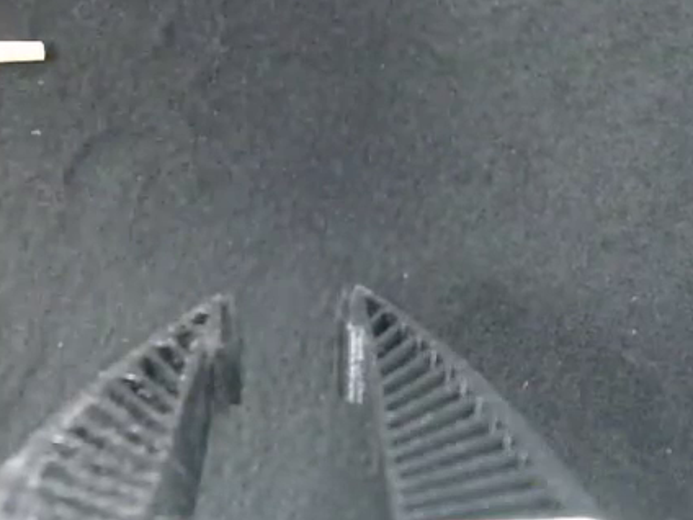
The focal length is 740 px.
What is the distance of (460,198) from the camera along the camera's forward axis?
0.181 metres

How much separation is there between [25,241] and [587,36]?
0.486ft

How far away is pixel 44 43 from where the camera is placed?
0.599ft

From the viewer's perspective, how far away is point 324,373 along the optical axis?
172 mm

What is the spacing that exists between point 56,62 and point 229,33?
0.146 feet

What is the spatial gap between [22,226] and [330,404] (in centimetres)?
8.5

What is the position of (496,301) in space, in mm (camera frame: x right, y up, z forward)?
(35, -10, 177)

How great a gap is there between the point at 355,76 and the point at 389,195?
32 mm

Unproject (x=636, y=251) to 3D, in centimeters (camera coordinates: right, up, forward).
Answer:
(6.8, 0.2, 18.1)

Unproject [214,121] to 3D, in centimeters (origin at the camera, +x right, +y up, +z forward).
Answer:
(-3.3, 3.4, 18.1)

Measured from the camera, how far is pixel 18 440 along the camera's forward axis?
16.5 cm

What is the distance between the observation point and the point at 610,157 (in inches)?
7.28

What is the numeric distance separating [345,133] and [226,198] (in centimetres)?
3.4

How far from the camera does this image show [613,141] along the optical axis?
186 mm

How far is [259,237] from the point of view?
0.177 metres

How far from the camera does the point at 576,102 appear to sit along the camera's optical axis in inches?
7.36

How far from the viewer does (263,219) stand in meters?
0.178

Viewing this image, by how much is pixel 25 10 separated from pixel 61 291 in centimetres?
7.4
